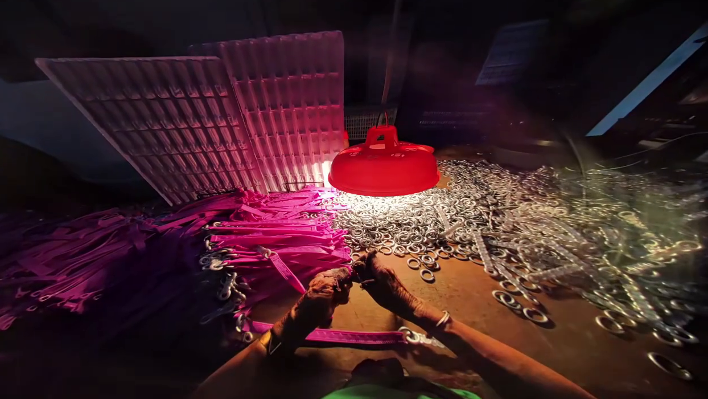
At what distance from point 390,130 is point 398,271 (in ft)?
1.39

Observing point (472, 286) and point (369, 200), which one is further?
point (369, 200)

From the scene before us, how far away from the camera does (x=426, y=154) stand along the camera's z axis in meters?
0.43

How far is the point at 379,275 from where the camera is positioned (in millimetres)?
297

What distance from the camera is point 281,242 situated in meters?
0.39

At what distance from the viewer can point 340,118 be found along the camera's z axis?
52.1 centimetres

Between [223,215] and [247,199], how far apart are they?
0.355 ft

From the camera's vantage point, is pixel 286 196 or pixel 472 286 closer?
pixel 472 286

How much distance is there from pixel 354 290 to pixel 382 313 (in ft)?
0.23

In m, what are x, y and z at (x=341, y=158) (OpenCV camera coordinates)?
(-0.032, -0.132, 0.431)

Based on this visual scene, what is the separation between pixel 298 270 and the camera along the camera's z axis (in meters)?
0.40

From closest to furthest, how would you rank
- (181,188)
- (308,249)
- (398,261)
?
(308,249), (398,261), (181,188)

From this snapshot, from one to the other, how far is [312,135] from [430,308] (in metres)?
0.58

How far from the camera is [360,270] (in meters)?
0.32

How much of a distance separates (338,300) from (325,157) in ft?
1.67

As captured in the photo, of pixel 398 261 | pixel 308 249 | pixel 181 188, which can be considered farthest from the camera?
pixel 181 188

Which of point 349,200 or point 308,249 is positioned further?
point 349,200

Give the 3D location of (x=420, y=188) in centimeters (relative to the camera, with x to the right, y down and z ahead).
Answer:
(13.2, -3.2, 39.7)

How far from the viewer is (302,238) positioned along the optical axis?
41.0 centimetres

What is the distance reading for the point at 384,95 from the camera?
358 mm

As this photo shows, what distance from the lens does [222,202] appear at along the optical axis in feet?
1.84

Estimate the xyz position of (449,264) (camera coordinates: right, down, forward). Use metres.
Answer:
(0.214, 0.200, 0.463)

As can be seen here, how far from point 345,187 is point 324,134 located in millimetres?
281
